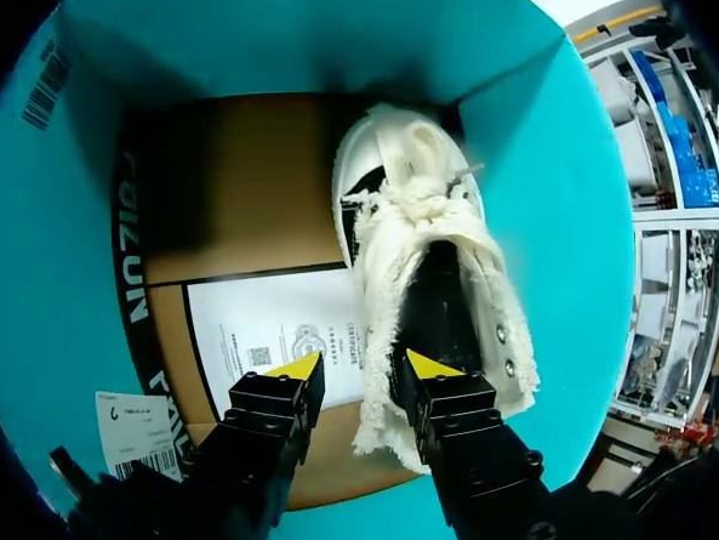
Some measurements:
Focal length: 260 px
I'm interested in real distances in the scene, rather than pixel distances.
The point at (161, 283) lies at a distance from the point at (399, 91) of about 23.3cm.
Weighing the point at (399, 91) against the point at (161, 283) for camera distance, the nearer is the point at (161, 283).
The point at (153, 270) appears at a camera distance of 13.9cm.
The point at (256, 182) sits 15.9cm from the camera.
